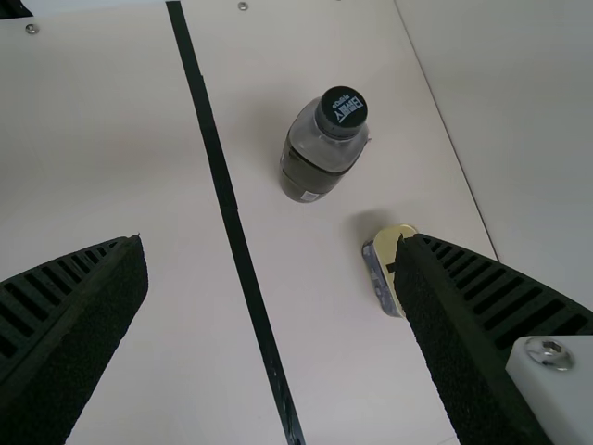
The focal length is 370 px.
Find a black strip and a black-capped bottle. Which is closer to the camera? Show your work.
Black strip: pixel (220, 176), depth ≈ 42.6 cm
Black-capped bottle: pixel (328, 134), depth ≈ 29.5 cm
Comparison: 29.5 < 42.6
Answer: black-capped bottle
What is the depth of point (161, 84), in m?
0.44
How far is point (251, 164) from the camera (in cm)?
43.6
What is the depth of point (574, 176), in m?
0.35
